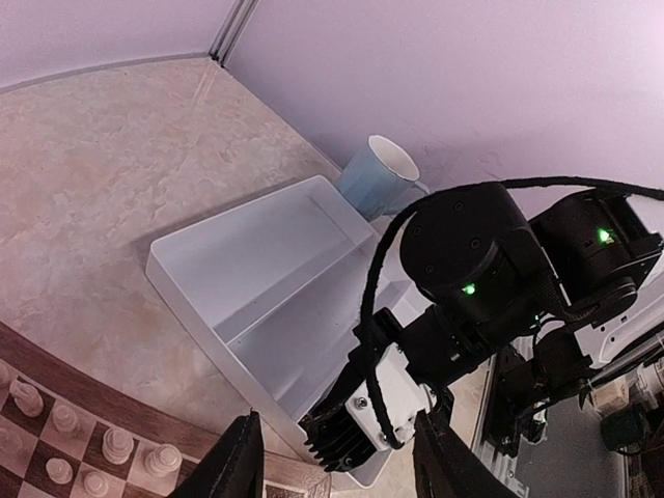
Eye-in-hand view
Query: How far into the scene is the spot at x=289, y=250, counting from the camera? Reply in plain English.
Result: About 41.1 cm from the camera.
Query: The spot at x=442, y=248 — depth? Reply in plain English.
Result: Approximately 17.9 cm.
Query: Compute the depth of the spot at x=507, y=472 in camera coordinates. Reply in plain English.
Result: About 37.3 cm from the camera.
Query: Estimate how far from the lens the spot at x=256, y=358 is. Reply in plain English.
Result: Close to 30.6 cm.
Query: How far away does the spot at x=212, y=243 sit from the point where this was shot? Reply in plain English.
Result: Approximately 35.5 cm.
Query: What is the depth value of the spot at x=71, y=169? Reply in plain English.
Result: Its depth is about 30.2 cm.
